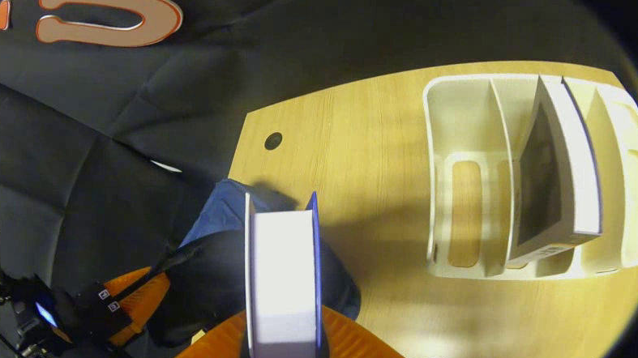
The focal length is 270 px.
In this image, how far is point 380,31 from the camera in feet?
1.276

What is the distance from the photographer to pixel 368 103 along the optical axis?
0.556m

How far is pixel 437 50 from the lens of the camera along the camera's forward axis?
0.420 metres

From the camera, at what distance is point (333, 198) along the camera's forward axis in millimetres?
503

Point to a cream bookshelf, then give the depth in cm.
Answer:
(460, 113), 30.2 cm

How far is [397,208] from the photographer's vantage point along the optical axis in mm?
432

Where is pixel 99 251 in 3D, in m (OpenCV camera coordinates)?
(-0.770, 0.281, 0.641)

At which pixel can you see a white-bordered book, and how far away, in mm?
(283, 267), 115 mm

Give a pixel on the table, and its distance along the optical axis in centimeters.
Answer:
(370, 146), 51.0 centimeters

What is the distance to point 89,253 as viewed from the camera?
604 mm

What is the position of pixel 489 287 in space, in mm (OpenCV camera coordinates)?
(272, 175, 303)

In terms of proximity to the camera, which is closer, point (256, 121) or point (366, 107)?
point (366, 107)

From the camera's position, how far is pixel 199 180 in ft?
2.872

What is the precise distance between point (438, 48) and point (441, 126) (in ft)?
0.769

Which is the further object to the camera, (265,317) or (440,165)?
(440,165)

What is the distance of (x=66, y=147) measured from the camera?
47.5cm

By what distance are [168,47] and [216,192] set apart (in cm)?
36.5

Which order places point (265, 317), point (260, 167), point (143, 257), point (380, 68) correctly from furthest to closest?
point (143, 257), point (260, 167), point (380, 68), point (265, 317)

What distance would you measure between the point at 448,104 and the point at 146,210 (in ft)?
3.186

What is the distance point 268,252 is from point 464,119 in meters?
0.326
